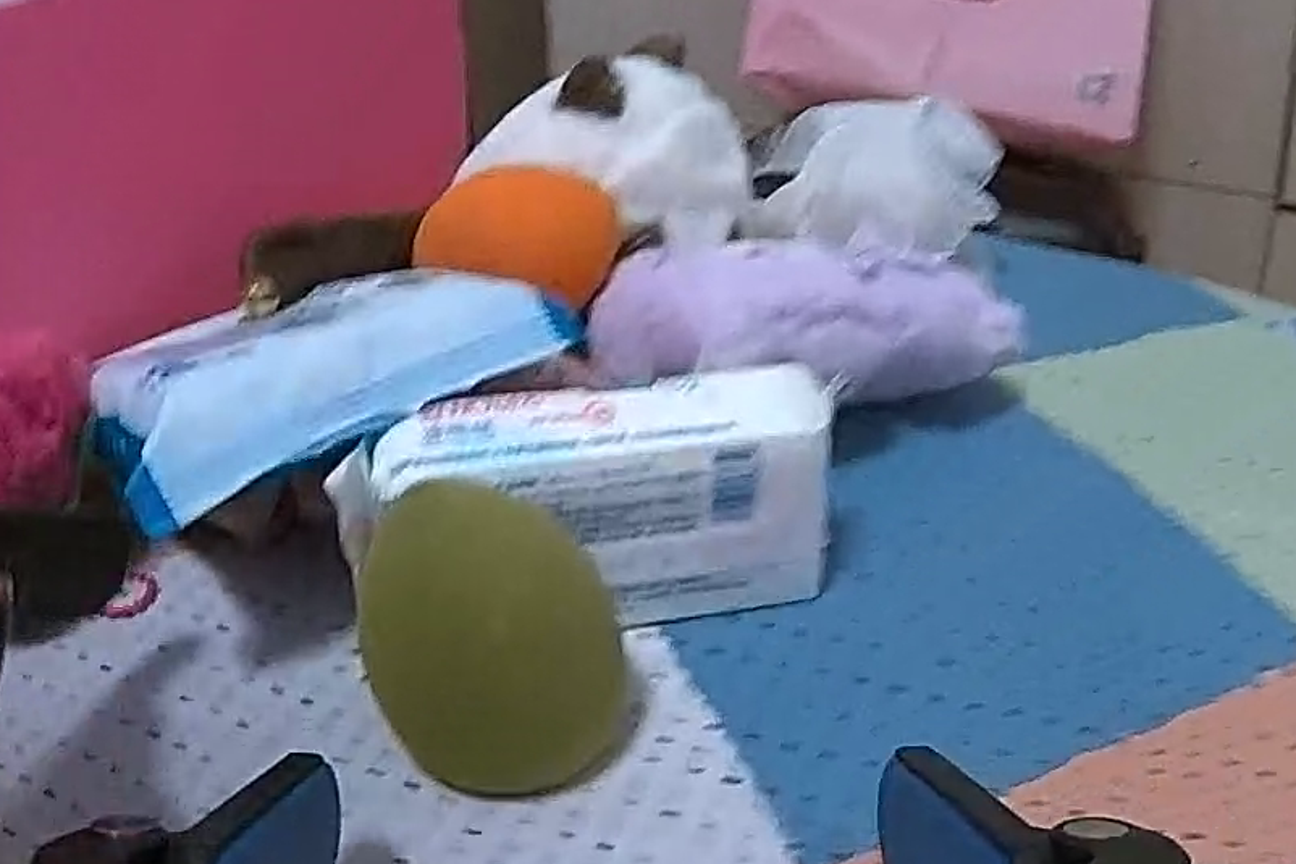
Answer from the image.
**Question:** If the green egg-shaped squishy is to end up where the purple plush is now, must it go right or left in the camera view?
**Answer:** right

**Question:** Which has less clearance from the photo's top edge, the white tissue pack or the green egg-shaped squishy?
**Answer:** the white tissue pack

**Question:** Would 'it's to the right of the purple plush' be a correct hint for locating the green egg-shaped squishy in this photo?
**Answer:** no

